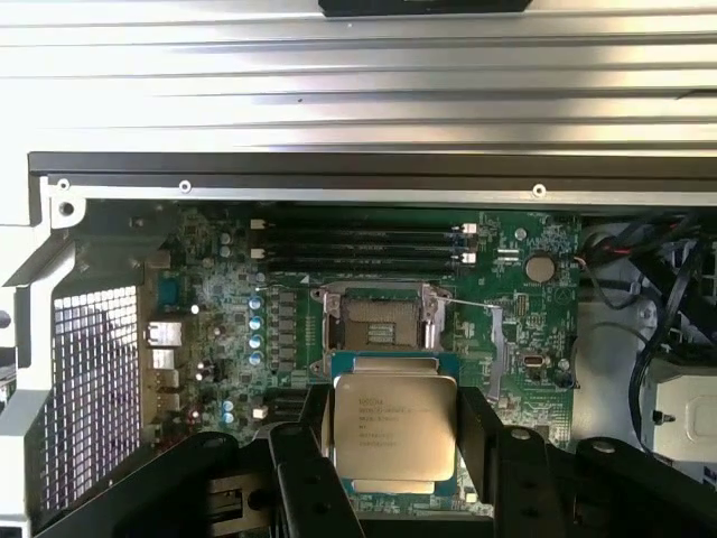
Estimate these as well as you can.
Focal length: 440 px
- In terms of distance from the camera, by what margin does pixel (201, 140) exceed the cpu located at (396, 425)?
- Depth difference is 4.1 centimeters.
- What's the range from the camera to pixel (632, 85)?
- 16.7 centimeters from the camera.
- Tell me which of pixel (710, 425) and pixel (583, 157) is more distant from the lens.
- I'd go with pixel (710, 425).
- Pixel (318, 398) — depth?
- I'd estimate 13.2 centimeters.
